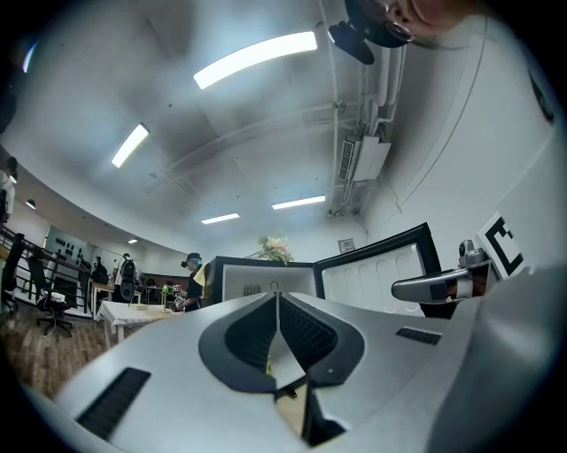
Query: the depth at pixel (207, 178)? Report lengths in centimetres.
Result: 284.7 cm.
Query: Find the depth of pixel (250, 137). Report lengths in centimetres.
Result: 212.6 cm.
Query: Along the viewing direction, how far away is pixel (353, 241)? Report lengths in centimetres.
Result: 393.6 cm.
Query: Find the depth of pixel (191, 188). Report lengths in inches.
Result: 120.2 in.
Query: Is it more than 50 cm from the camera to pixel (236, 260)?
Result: Nope.
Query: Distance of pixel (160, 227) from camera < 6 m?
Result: Yep.
